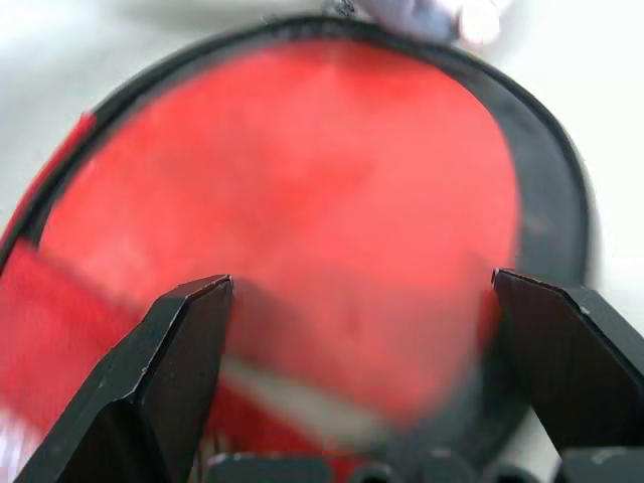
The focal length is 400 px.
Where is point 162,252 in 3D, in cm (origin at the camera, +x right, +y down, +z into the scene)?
(-4.6, 0.3, 11.9)

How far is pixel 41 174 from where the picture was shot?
13.6 cm

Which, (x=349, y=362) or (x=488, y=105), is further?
(x=488, y=105)

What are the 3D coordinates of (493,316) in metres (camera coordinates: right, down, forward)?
(0.044, 0.019, 0.099)

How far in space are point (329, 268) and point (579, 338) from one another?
59 millimetres

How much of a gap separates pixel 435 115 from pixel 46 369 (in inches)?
5.29

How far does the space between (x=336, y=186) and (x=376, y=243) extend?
0.02 m

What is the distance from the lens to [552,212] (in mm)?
114

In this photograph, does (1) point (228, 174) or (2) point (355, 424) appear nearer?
(2) point (355, 424)

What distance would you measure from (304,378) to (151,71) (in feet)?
0.46

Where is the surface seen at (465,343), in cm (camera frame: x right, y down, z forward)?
(3.6, 2.5, 9.6)

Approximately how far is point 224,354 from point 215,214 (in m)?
0.04

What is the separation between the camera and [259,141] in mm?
137

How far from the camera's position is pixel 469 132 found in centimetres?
13.0

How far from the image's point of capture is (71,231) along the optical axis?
123mm

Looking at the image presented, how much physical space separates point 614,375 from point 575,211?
6.7 centimetres

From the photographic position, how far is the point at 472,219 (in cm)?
11.2

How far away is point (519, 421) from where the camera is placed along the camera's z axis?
86mm

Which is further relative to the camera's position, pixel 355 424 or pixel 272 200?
pixel 272 200

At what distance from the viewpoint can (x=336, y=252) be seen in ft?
0.36

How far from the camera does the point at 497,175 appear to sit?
120 mm
